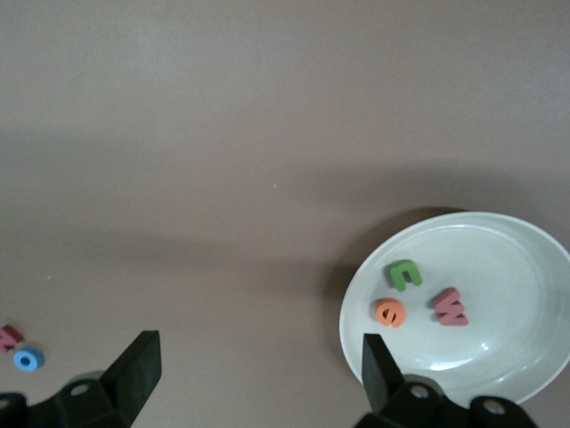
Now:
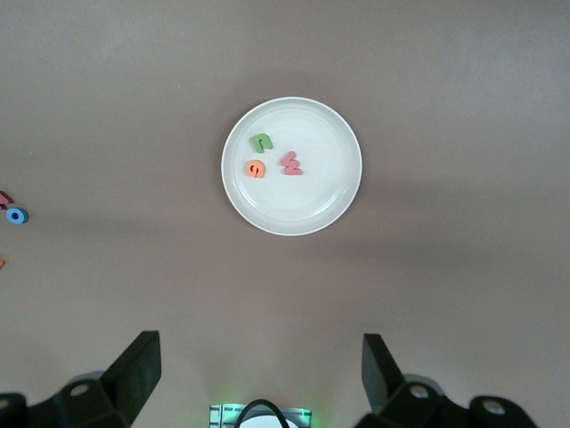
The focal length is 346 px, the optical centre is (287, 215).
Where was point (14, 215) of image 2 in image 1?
[24, 360]
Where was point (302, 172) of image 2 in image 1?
[467, 321]
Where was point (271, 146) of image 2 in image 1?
[419, 280]
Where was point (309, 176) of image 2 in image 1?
[478, 327]
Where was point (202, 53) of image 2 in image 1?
[318, 136]
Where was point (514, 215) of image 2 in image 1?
out of view
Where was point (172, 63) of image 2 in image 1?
[267, 152]
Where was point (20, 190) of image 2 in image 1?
[33, 325]
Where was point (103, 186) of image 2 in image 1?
[151, 326]
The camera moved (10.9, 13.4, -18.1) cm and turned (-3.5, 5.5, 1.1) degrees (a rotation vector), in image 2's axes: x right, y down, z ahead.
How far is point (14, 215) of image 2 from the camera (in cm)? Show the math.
Same point in image 1: (24, 360)
Lens distortion: small
Corrected for the turn = (24, 360) rotated by (3.5, -5.5, -1.1) degrees = (-22, 352)
Disparity in y = 352 - 215 = 137 px
Pixels from centre = 352 - 215 = 137 px
Depth = (focal length · move down - pixels from centre · move ahead) / disparity = (346 · 13.4 - 137 · (-18.1)) / 137 = (4636.4 - (-2479.7)) / 137 = 7116.1 / 137 = 51.9 cm
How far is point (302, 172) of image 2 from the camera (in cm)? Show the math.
Same point in image 1: (467, 321)
Lens distortion: small
Corrected for the turn = (467, 321) rotated by (3.5, -5.5, -1.1) degrees = (426, 291)
Disparity in x = 426 - 302 = 124 px
Pixels from centre = 426 - 287 = 139 px
Depth = (focal length · move right - pixels from centre · move ahead) / disparity = (346 · 10.9 - 139 · (-18.1)) / 124 = (3771.4 - (-2515.9)) / 124 = 6287.3 / 124 = 50.7 cm
